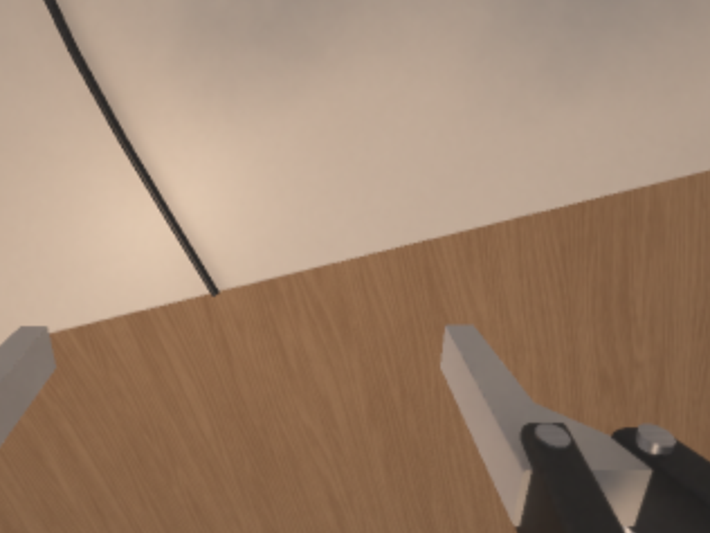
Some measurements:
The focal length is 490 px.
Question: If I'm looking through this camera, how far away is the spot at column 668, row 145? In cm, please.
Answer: 21.5 cm.

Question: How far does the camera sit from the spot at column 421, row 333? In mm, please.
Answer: 1319 mm.

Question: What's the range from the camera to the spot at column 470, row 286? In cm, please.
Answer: 126.9 cm.

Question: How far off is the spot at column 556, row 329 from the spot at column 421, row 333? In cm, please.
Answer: 33.7 cm.

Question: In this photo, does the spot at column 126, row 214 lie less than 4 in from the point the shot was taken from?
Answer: No.

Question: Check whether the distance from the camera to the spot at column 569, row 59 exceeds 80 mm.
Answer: Yes.

